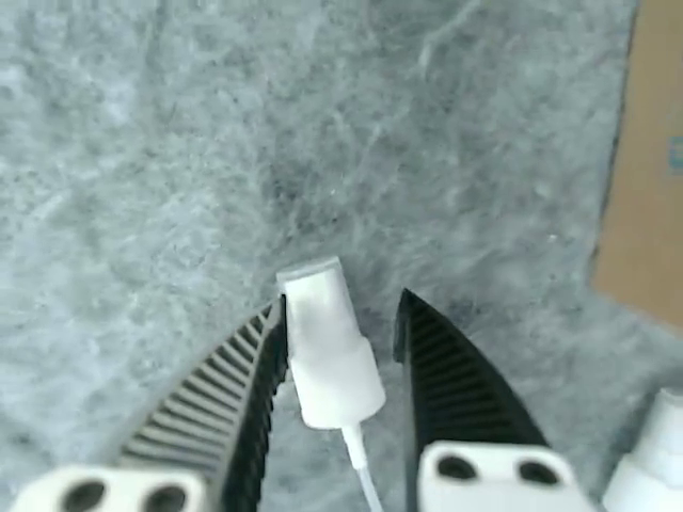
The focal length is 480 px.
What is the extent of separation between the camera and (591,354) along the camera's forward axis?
149 millimetres

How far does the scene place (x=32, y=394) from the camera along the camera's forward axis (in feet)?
0.476

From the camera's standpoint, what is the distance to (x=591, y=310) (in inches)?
5.71

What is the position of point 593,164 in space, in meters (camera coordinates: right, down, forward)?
(0.069, -0.026, 0.132)

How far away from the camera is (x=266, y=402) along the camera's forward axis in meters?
0.107

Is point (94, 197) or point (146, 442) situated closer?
point (146, 442)

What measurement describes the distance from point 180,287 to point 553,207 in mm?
108

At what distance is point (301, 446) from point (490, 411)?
8.1 cm

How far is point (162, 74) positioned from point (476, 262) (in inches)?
3.91

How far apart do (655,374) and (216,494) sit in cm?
14.1

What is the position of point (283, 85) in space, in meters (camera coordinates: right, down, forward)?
(-0.015, -0.046, 0.126)

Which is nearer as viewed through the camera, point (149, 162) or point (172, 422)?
point (172, 422)

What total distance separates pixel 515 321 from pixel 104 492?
115 mm

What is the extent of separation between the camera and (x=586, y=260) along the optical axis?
14.1cm

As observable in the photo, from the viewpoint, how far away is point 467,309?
14.3 centimetres

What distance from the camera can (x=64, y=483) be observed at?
7.2 centimetres

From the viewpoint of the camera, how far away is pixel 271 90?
12.6 centimetres

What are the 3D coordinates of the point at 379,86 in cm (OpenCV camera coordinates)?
(1.0, -4.6, 12.7)

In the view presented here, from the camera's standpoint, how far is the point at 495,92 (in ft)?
0.420
